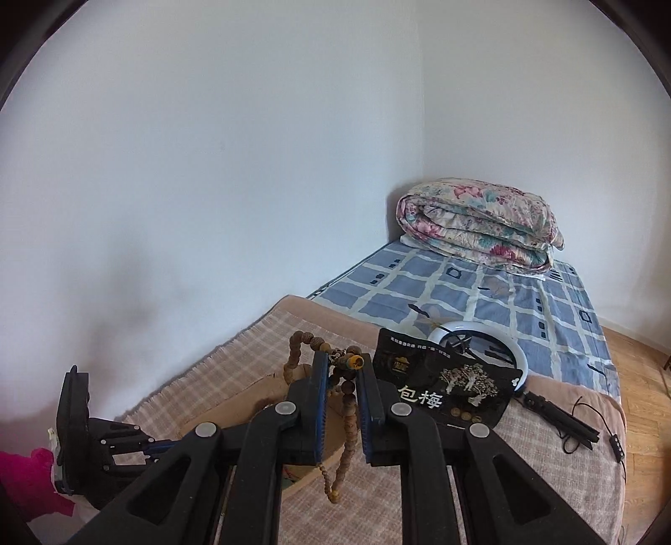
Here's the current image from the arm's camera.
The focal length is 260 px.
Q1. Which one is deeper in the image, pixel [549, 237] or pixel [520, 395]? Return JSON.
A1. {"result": "pixel [549, 237]"}

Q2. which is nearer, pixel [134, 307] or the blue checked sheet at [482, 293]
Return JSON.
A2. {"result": "pixel [134, 307]"}

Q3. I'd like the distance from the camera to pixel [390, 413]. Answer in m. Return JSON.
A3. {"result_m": 0.076}

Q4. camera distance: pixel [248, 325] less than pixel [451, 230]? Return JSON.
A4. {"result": true}

